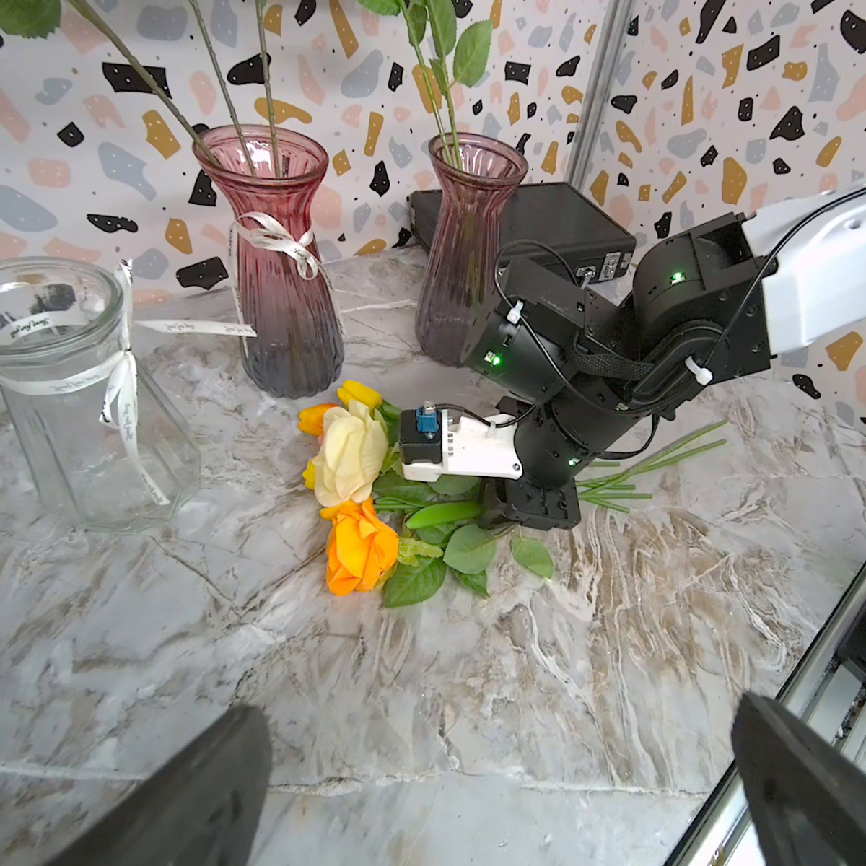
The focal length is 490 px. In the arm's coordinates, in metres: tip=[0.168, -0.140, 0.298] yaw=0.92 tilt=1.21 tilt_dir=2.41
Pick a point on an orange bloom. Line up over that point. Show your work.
Orange bloom: pixel (363, 543)
Going straight down, the gripper lands at: (412, 860)
Gap right in the image ~ -0.062 m
Gap up in the image ~ 0.180 m
Image right, in the arm's axes = (cos(yaw), sin(yaw)) = (cos(0.92), sin(0.92)) = (0.606, 0.796)
Image up, in the arm's axes = (-sin(yaw), cos(yaw)) = (-0.796, 0.606)
Move = gap right * image right + gap up * image up = -0.062 * (0.606, 0.796) + 0.180 * (-0.796, 0.606) = (-0.181, 0.060) m
New position = tip + move = (0.168, -0.140) + (-0.181, 0.060) = (-0.013, -0.080) m
Length of the move = sqrt((-0.181)**2 + 0.060**2) = 0.191 m
Already lined up (within 0.02 m)? 0.191 >= 0.02, so no
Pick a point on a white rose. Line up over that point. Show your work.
White rose: pixel (353, 446)
Going straight down, the gripper lands at: (412, 860)
Gap right in the image ~ -0.081 m
Gap up in the image ~ 0.245 m
Image right, in the arm's axes = (cos(yaw), sin(yaw)) = (cos(0.92), sin(0.92)) = (0.606, 0.796)
Image up, in the arm's axes = (-sin(yaw), cos(yaw)) = (-0.796, 0.606)
Move = gap right * image right + gap up * image up = -0.081 * (0.606, 0.796) + 0.245 * (-0.796, 0.606) = (-0.244, 0.084) m
New position = tip + move = (0.168, -0.140) + (-0.244, 0.084) = (-0.076, -0.056) m
Length of the move = sqrt((-0.244)**2 + 0.084**2) = 0.258 m
Already lined up (within 0.02 m)? 0.258 >= 0.02, so no
